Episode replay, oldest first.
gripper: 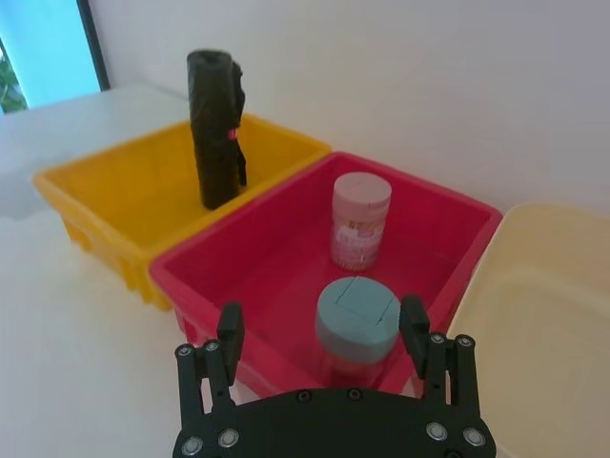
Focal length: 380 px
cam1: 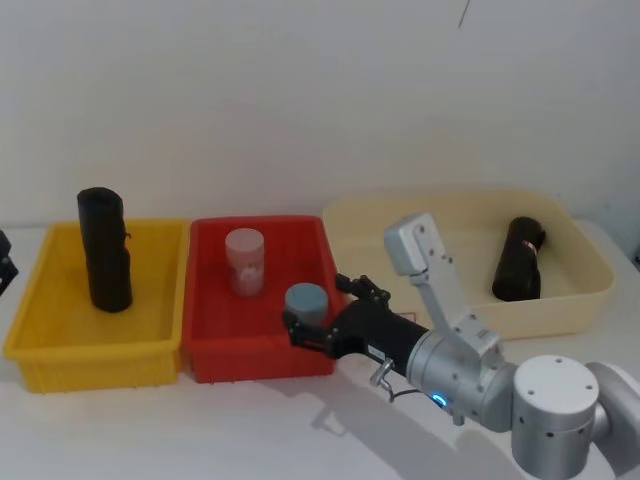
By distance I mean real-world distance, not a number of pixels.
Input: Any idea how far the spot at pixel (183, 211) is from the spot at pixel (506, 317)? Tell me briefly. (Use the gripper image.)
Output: That's roughly 338 millimetres.
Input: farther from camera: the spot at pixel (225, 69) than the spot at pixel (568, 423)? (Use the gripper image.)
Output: Yes
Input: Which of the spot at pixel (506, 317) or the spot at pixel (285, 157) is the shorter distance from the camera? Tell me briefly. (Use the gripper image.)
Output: The spot at pixel (506, 317) is in front.
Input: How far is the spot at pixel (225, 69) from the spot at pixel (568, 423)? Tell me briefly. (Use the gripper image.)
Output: Straight line: 381 millimetres.
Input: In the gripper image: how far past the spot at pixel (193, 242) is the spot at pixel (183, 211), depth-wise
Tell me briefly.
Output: The spot at pixel (183, 211) is farther by 140 millimetres.
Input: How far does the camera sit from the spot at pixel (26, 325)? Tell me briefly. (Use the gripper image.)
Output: I'd say 295 millimetres.
